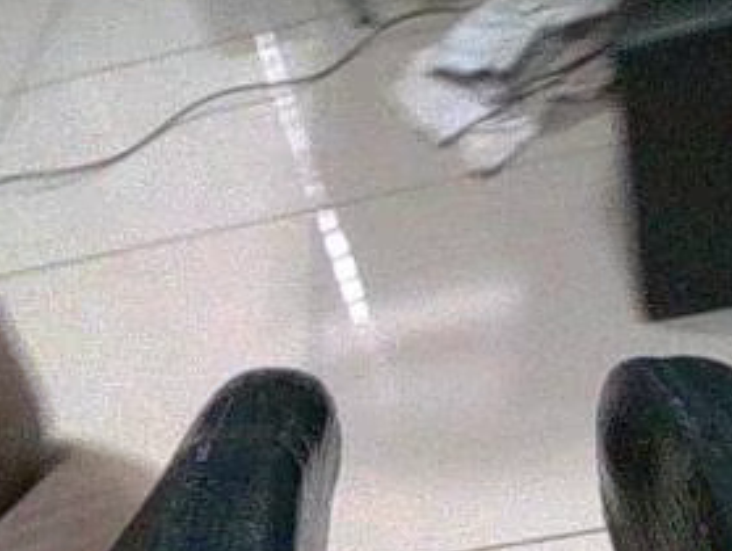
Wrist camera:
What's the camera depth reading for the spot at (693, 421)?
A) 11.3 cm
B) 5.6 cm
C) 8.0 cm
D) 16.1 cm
C)
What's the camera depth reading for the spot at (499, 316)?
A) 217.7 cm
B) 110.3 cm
B)
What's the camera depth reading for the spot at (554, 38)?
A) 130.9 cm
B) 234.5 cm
A)
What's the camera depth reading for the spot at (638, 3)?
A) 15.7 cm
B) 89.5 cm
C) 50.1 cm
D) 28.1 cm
B)
